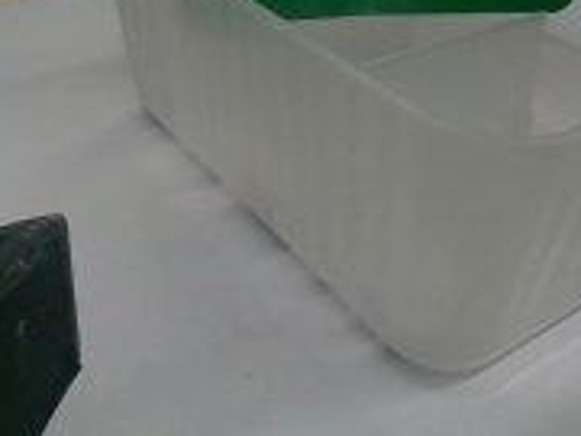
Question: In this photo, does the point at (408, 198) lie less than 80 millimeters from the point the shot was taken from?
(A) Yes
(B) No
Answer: (B) No

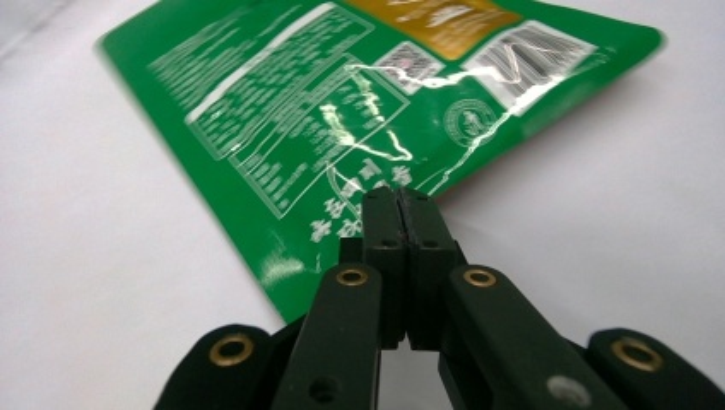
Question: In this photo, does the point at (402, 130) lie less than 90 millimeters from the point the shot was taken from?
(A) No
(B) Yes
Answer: (A) No

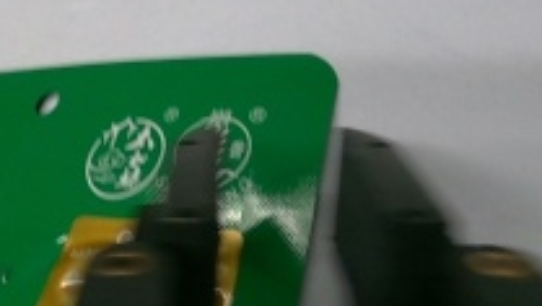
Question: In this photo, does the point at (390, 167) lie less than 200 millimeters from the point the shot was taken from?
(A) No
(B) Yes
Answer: (B) Yes

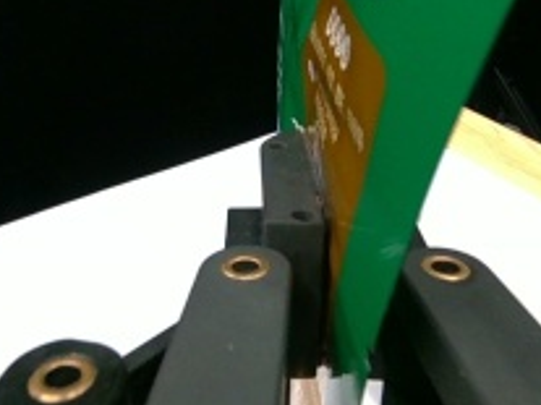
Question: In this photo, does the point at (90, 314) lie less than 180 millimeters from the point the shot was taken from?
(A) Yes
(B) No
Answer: (B) No

